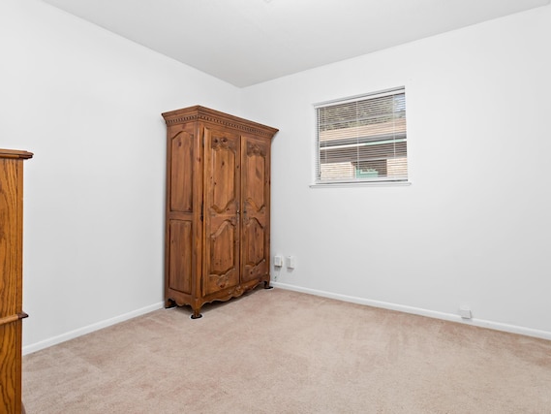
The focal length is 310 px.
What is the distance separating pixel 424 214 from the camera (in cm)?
276

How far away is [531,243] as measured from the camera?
232 cm

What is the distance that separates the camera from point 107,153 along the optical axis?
2.65m

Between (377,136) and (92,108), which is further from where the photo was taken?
(377,136)

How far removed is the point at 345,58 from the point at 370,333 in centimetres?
268

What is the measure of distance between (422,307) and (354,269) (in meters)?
0.70

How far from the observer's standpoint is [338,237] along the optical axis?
326 cm

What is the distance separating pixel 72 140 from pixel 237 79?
203cm

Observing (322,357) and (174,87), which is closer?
(322,357)

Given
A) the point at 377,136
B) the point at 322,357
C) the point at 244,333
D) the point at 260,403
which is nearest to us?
the point at 260,403

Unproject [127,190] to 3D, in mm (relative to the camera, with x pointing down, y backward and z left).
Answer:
(-148, -2797, 1333)

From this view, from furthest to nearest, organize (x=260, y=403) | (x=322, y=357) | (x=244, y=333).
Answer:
(x=244, y=333)
(x=322, y=357)
(x=260, y=403)

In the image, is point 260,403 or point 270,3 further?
point 270,3

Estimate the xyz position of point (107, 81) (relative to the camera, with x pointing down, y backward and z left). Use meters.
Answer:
(-1.07, -2.66, 1.44)

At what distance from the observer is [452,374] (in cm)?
181

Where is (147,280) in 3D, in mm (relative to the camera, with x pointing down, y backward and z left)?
(706, -2968, 1222)

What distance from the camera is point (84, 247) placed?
2.50 m

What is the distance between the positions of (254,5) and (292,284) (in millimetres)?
2766

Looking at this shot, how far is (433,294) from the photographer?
8.92 ft

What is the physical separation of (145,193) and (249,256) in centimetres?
124

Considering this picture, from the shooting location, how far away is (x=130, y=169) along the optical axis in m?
2.82

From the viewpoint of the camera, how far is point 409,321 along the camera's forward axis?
2.63m

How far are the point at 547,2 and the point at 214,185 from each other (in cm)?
303
